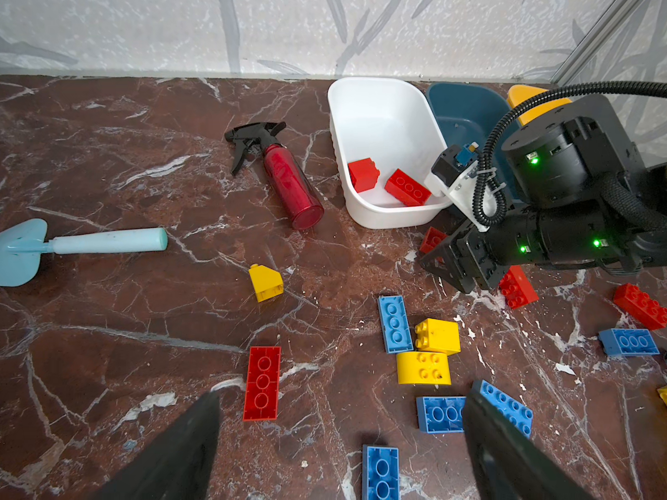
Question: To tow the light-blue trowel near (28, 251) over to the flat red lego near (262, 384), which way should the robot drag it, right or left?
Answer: right

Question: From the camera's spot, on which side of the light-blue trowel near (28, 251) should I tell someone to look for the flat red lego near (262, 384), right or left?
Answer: right

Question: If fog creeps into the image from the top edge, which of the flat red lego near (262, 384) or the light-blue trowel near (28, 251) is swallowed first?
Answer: the light-blue trowel

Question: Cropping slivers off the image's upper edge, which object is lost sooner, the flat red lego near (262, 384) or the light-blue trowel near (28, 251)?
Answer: the light-blue trowel

